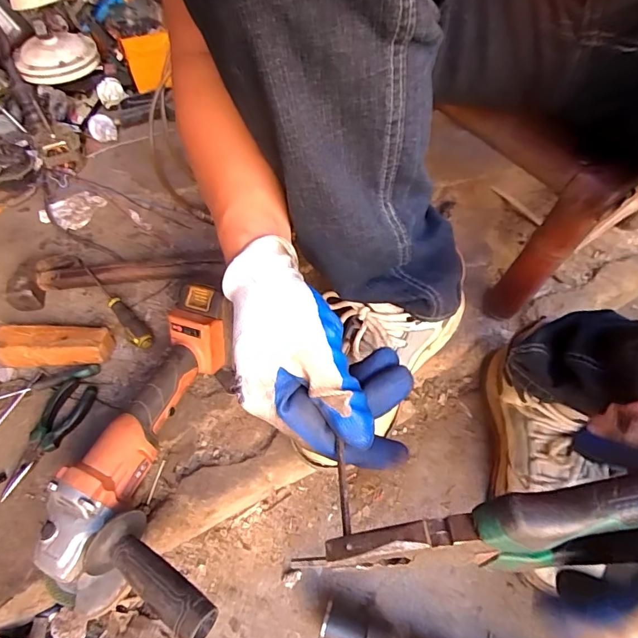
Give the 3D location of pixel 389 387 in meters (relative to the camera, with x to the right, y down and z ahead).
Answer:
(0.041, 0.042, 0.269)

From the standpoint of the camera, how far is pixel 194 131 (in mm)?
337

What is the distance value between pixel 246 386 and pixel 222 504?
28.1 centimetres

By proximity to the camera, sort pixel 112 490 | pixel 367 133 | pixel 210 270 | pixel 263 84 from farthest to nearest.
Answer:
1. pixel 210 270
2. pixel 112 490
3. pixel 367 133
4. pixel 263 84

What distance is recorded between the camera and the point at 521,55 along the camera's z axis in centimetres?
37.6

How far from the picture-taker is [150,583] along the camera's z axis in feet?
1.103

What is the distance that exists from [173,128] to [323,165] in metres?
0.654

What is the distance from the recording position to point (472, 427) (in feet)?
1.859

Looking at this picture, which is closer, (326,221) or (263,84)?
(263,84)

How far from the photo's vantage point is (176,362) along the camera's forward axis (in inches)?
18.53

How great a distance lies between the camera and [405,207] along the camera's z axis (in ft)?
1.120

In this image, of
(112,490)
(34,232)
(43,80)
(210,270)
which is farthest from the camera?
(43,80)

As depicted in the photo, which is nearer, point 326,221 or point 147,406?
point 326,221

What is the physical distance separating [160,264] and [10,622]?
47.4 cm

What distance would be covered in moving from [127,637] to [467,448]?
444 millimetres

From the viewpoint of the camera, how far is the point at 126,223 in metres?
0.751

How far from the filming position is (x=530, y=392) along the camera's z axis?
0.452 m

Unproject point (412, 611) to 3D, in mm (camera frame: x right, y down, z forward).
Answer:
(94, 305, 454)

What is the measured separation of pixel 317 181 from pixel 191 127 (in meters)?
0.137

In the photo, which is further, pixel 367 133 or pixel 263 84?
pixel 367 133

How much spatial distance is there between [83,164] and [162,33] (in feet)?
1.052

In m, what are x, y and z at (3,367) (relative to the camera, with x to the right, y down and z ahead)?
(-0.455, 0.070, 0.576)

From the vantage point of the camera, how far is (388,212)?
12.90 inches
